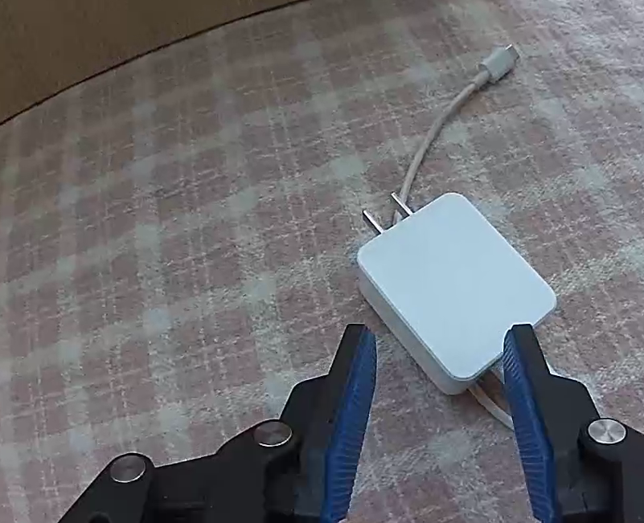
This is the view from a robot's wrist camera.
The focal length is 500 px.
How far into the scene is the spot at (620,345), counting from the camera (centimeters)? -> About 15.2 cm.
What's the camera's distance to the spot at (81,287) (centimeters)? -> Roughly 20.7 cm from the viewpoint.
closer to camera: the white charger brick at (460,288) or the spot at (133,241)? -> The white charger brick at (460,288) is the nearer one.
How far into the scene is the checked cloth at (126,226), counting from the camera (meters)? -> The depth is 0.215 m.
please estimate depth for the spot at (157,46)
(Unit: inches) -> Estimated at 10.4 in.
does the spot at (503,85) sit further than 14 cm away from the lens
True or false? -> true
